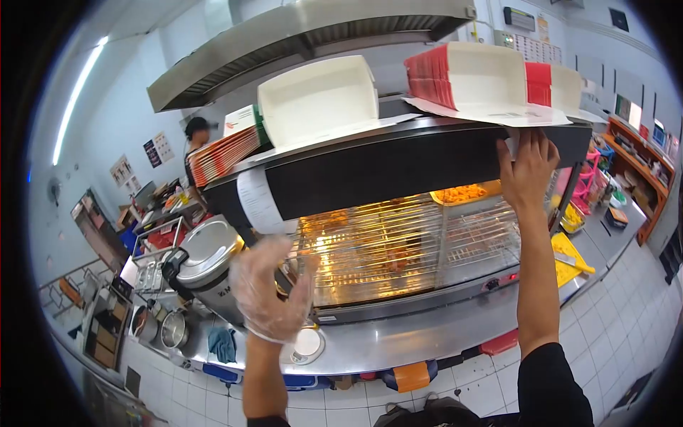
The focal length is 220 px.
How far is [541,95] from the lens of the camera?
347 mm

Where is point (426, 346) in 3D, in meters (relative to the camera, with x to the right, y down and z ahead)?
(0.225, 0.500, 0.681)

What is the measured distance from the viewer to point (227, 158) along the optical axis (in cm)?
31.1

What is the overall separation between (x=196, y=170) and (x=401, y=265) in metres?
0.643

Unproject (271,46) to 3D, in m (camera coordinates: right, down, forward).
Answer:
(-0.848, -1.491, 1.414)

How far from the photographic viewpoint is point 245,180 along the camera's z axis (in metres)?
0.318

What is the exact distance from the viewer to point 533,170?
0.260m

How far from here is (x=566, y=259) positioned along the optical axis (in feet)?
2.210

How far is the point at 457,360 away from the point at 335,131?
1445 mm

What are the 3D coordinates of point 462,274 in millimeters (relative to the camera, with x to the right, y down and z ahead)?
(376, 244, 765)

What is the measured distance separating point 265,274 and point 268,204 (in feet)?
0.516

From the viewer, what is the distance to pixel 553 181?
48.2 centimetres

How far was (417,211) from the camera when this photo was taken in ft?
2.173

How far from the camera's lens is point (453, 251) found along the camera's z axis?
0.725 metres

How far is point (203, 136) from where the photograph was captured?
4.619 feet

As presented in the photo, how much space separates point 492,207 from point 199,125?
2.008 m
